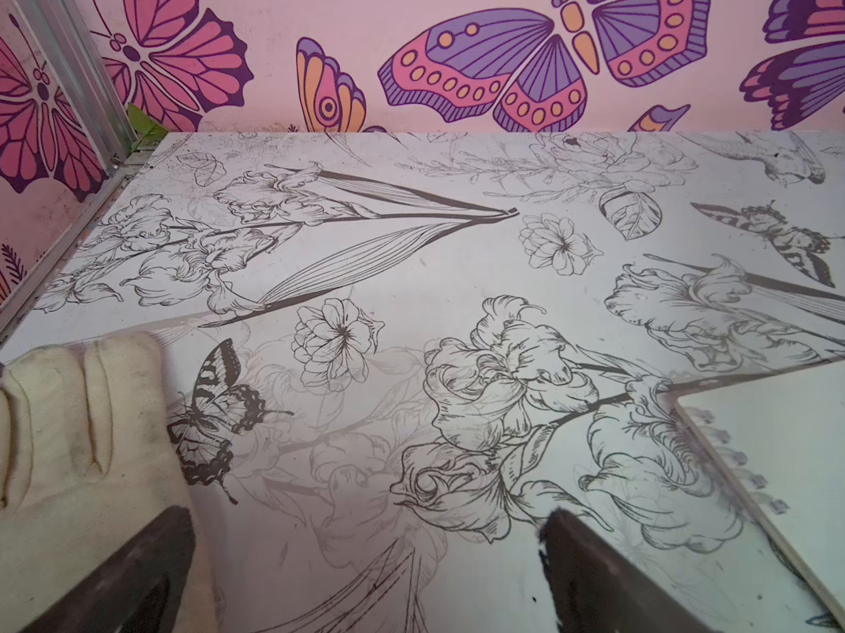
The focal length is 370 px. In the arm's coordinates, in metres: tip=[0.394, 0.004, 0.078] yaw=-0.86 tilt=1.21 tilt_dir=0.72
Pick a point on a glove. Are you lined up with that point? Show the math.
Glove: pixel (5, 483)
Going straight down, the gripper lands at: (373, 581)
Error right in the image ≈ -0.151 m
Error up in the image ≈ 0.030 m
Image right, in the arm's axes = (cos(yaw), sin(yaw)) = (cos(-0.86), sin(-0.86)) = (0.652, -0.758)
Image up, in the arm's axes = (-sin(yaw), cos(yaw)) = (0.758, 0.652)
Move = error right · image right + error up · image up = -0.151 · (0.652, -0.758) + 0.030 · (0.758, 0.652) = (-0.076, 0.134) m
New position = tip + move = (0.394, 0.004) + (-0.076, 0.134) = (0.318, 0.138) m
Length of the move = √((-0.076)² + 0.134²) = 0.154 m
Lined up (within 0.02 m)? 0.154 ≥ 0.02, so no
